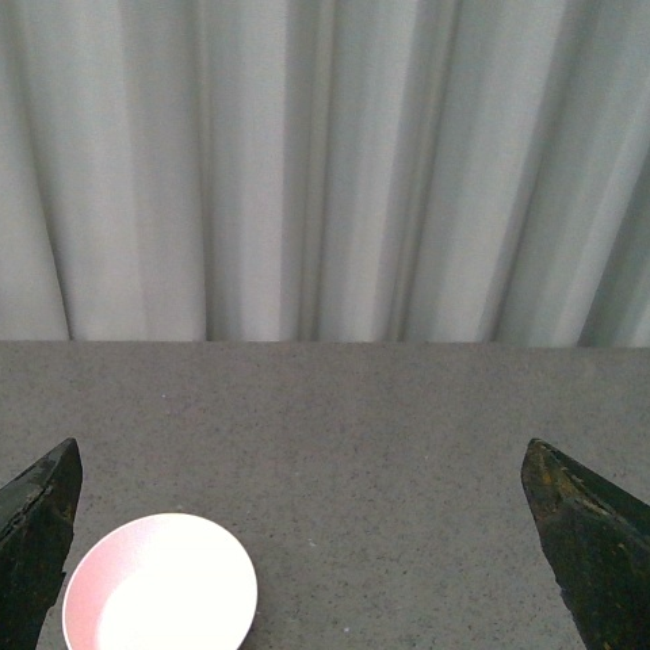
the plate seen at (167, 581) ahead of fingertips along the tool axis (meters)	0.179
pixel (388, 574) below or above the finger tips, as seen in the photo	below
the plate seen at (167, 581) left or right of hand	left
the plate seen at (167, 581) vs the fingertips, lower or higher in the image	lower
